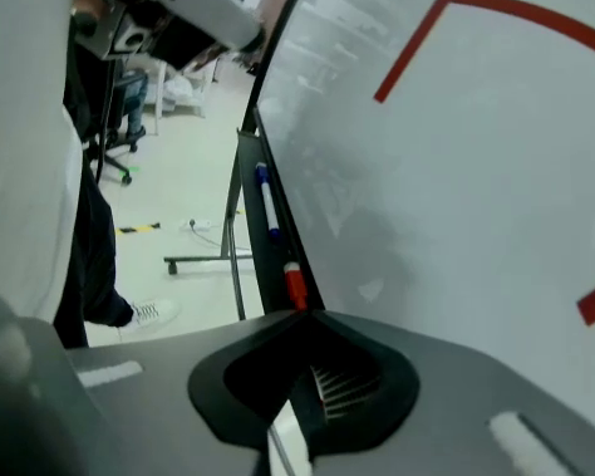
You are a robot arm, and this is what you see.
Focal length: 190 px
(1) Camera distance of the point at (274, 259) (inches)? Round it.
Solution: ~7 inches.
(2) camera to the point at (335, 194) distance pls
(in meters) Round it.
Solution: ~0.13 meters.
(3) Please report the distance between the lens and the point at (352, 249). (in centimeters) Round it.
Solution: ~12 centimeters.
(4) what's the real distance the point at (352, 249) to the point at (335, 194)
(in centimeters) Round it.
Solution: ~4 centimeters.
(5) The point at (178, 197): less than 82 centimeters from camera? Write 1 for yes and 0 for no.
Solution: 0
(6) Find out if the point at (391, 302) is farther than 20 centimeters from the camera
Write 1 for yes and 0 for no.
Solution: 0
